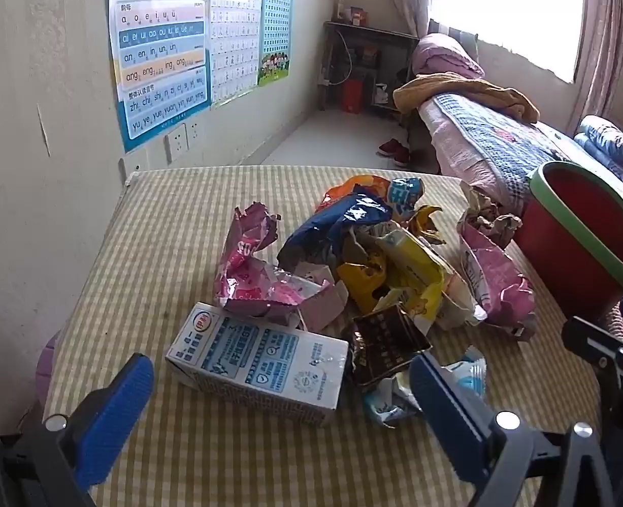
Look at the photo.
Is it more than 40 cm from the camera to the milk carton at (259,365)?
no
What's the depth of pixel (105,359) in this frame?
About 19.9 cm from the camera.
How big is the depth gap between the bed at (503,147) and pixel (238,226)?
Approximately 35.2 cm.
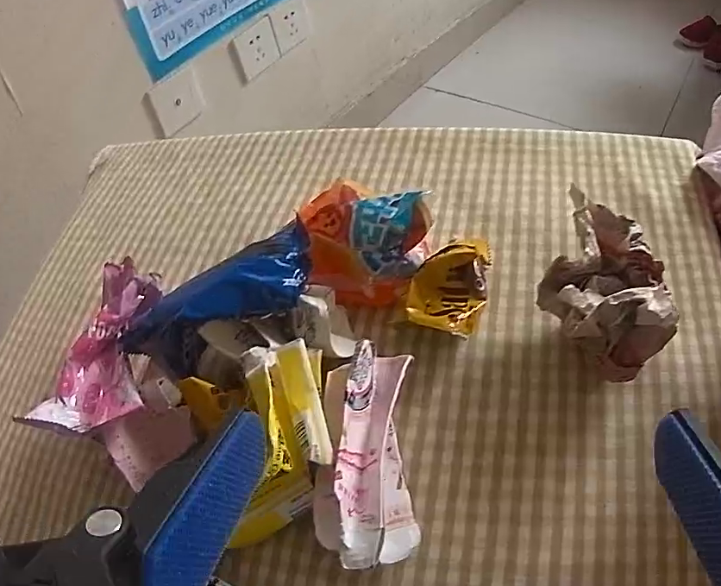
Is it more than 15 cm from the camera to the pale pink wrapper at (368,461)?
yes
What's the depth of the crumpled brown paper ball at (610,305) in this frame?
About 22.7 cm from the camera.
